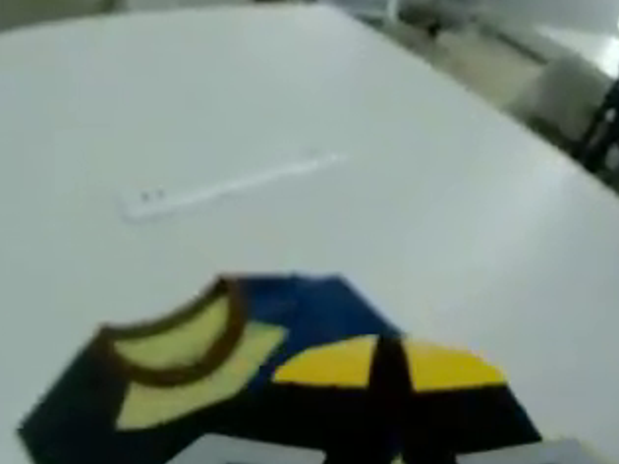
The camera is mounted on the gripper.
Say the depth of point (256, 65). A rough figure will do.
701 millimetres

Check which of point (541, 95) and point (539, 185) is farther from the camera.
point (541, 95)

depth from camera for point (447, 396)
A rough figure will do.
80 millimetres

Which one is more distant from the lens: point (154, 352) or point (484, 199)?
point (484, 199)

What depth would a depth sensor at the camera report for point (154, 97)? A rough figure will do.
564 millimetres

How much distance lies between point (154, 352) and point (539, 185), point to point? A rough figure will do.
601 millimetres

